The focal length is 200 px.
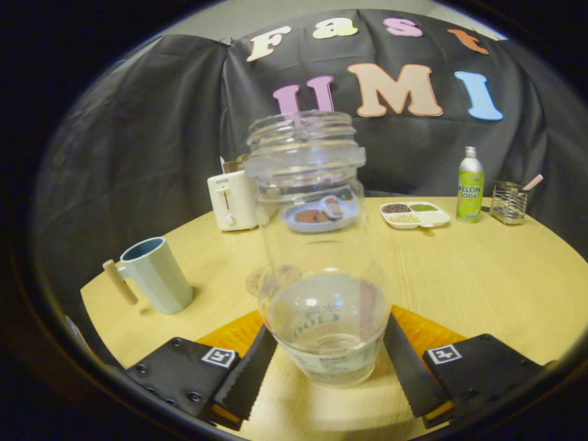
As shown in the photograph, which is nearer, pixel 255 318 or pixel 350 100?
pixel 255 318

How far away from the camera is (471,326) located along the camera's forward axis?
117 mm

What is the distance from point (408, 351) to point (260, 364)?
7.6 cm

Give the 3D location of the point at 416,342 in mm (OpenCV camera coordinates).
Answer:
(59, 73, 70)

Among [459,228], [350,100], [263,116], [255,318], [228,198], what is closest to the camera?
[255,318]

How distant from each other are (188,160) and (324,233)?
1.001 metres

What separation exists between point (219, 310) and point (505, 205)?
591mm

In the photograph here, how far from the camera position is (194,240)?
21.20 inches

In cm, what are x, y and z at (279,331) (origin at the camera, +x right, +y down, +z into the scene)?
(-0.9, 5.8, 7.9)

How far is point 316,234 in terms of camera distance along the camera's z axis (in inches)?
2.82

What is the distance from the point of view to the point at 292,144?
0.066 m

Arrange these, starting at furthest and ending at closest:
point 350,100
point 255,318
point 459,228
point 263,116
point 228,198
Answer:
point 263,116 → point 350,100 → point 228,198 → point 459,228 → point 255,318

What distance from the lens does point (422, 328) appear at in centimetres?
8.1

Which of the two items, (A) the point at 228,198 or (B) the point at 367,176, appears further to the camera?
(B) the point at 367,176

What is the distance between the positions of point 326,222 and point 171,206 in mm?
896

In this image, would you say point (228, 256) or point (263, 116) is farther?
point (263, 116)

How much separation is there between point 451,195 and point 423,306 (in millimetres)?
664

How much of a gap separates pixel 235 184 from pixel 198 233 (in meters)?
0.251

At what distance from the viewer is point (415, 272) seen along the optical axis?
238 millimetres

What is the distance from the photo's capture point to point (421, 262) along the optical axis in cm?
25.5

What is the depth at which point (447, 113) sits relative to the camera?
48.5cm

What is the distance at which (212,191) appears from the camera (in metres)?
0.494

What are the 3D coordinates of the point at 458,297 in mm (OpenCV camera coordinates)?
(194, 108, 165)
